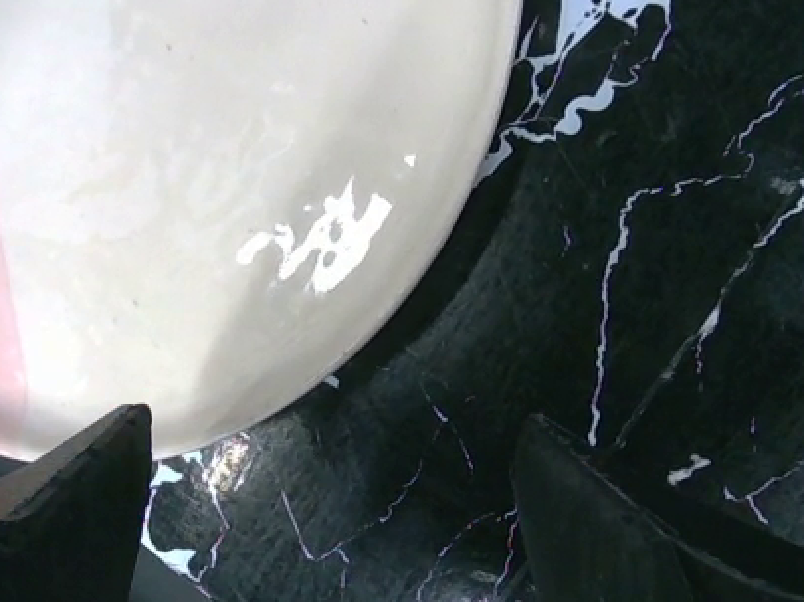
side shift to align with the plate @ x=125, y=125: 48 mm left
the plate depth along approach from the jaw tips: 75 mm
